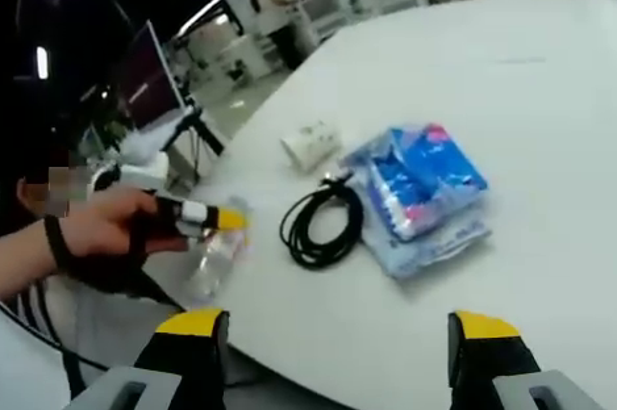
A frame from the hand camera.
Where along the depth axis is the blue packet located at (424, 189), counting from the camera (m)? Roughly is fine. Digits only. 0.27
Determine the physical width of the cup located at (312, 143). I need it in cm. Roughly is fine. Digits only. 6
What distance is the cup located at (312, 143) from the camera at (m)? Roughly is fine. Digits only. 0.41
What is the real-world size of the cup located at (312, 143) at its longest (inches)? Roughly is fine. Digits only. 3
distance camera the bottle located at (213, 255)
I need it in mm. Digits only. 400
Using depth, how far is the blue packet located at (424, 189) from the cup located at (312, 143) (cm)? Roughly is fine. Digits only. 20
